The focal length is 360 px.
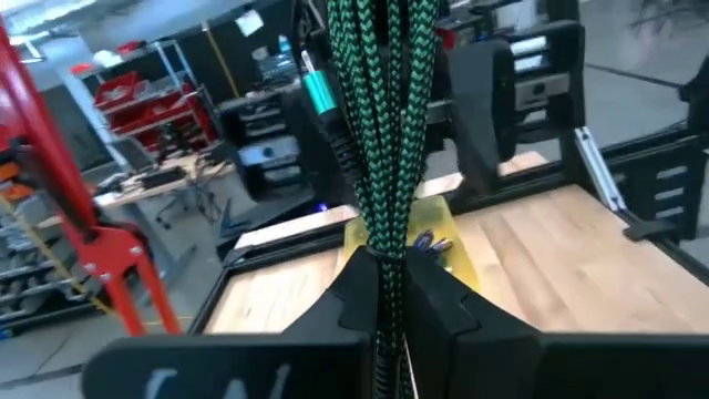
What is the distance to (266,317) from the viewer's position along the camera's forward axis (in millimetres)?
626

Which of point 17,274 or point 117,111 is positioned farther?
point 117,111

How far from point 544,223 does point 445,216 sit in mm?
164

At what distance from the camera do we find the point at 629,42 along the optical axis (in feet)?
13.902

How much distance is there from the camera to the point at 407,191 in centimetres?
9.8

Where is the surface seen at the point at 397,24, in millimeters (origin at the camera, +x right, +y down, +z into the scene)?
(11, -48, 95)

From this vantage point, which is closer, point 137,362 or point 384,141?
point 137,362

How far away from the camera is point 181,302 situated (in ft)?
8.428

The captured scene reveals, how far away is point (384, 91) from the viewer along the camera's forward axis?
0.096 metres

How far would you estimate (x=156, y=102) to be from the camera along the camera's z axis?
4933mm

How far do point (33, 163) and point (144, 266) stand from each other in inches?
4.27

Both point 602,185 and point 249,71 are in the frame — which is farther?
point 249,71

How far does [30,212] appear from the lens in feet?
7.658

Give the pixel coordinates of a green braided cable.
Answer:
(381,132)

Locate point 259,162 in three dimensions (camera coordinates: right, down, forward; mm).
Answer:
(-52, -22, 192)

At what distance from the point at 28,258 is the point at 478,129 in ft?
11.286

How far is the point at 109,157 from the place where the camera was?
473.8 centimetres

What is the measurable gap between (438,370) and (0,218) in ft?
10.864
